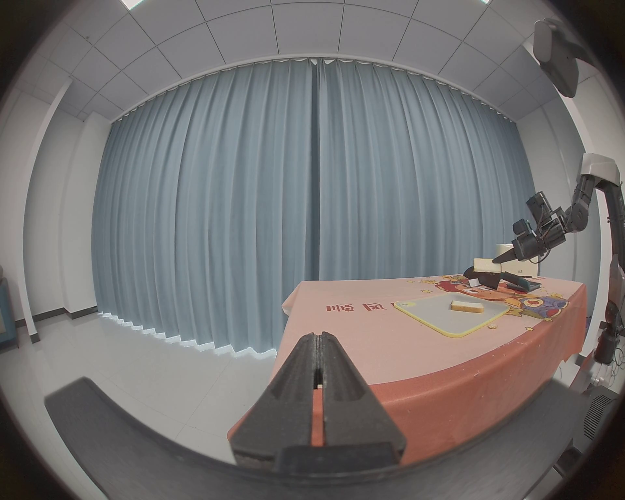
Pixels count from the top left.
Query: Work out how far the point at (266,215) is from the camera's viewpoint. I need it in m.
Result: 1.20 meters
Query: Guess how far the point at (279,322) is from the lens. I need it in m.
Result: 1.20 meters
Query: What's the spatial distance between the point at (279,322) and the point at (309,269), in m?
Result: 0.46 meters
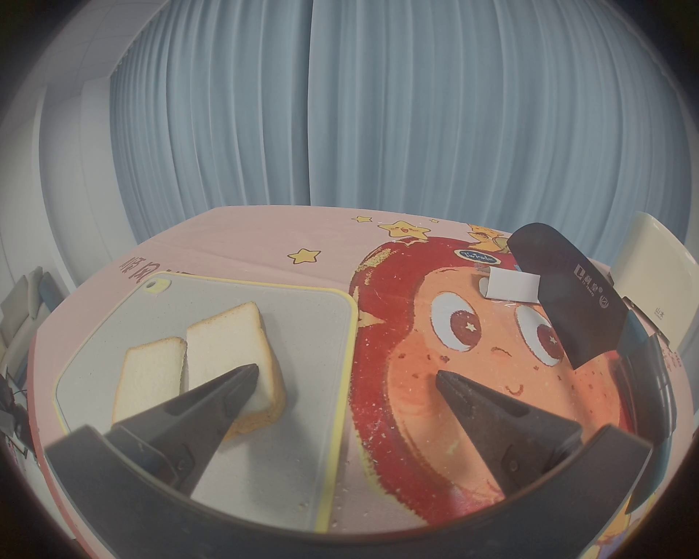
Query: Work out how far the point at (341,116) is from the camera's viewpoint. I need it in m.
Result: 0.66 meters
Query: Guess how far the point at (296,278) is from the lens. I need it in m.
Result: 0.17 meters
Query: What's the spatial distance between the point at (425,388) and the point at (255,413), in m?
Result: 0.09 meters
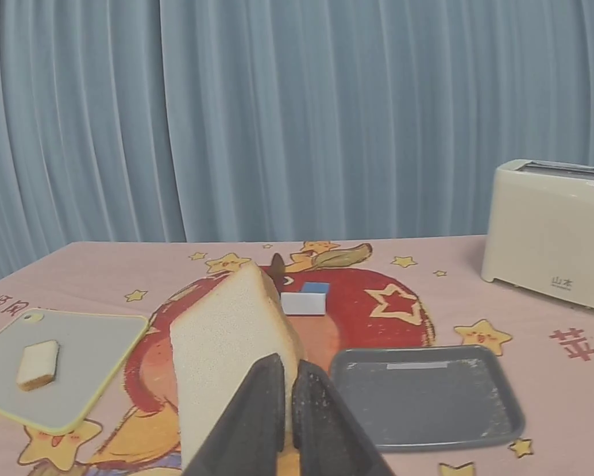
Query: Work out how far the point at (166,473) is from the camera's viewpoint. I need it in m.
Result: 0.18 meters
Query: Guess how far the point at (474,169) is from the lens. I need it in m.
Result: 0.95 meters
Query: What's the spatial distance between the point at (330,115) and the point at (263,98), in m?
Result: 0.25 meters
